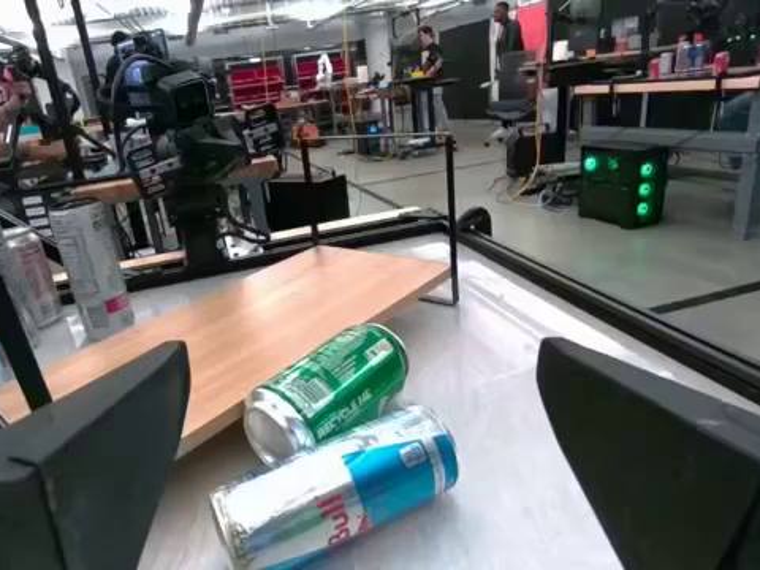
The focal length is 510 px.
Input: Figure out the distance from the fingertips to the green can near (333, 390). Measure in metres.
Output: 0.244
